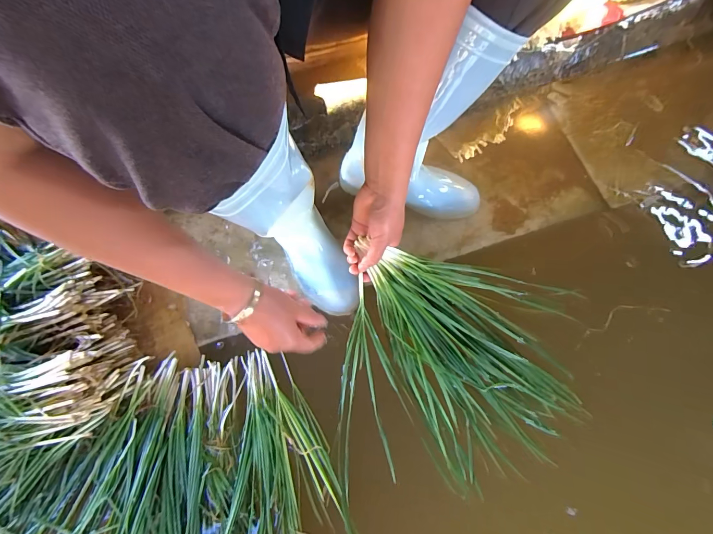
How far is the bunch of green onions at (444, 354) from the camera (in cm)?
46.6
